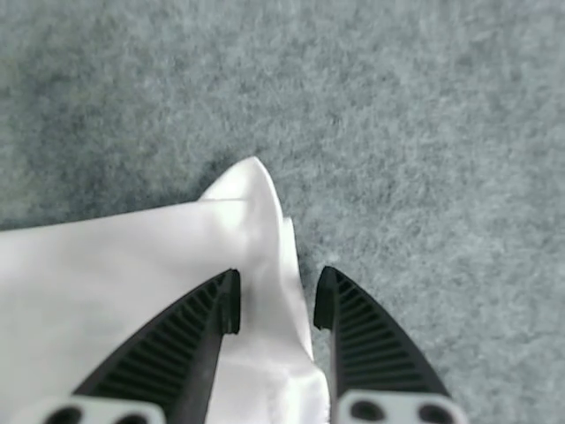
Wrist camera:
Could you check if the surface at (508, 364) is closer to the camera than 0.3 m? yep
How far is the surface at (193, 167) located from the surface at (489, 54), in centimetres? Somewhere around 10.9 cm.
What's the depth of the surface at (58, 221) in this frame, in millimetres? I'd estimate 144 mm.
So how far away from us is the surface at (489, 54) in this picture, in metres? Looks like 0.137 m.
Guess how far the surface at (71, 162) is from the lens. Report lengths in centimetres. That's 14.6 cm.
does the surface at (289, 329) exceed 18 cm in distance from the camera nope
